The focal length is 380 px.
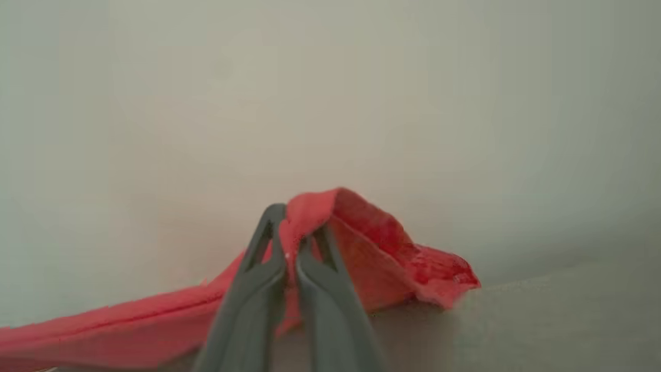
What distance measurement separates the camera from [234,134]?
35.4cm

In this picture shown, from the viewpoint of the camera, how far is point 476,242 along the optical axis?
0.404 m

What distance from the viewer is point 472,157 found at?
35.8 cm

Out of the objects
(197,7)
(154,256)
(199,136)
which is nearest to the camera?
(197,7)

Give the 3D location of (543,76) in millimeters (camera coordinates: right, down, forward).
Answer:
(176, -91, 321)

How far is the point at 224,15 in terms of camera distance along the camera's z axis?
0.997 ft

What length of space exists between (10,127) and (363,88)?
0.359 m

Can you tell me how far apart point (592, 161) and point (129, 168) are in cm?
44.6

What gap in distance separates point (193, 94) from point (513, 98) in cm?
28.1

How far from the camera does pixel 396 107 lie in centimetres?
33.7

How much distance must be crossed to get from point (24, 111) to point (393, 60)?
36.0 centimetres

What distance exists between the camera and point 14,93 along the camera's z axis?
34.0 centimetres

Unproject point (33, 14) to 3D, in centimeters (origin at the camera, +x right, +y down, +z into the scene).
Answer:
(-26.3, -15.2, 30.6)

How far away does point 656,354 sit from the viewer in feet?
0.755

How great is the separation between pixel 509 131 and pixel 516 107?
0.022 metres

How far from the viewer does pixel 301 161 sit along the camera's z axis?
365 millimetres

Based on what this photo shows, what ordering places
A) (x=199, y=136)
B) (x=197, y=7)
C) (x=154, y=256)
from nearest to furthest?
(x=197, y=7) → (x=199, y=136) → (x=154, y=256)

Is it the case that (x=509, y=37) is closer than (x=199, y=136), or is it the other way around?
(x=509, y=37)

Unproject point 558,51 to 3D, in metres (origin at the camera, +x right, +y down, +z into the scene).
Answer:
(0.184, -0.109, 0.311)

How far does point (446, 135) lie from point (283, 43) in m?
0.166

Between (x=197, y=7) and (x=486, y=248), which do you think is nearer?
(x=197, y=7)

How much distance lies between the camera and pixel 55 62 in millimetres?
325

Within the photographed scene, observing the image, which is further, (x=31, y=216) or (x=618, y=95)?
(x=31, y=216)
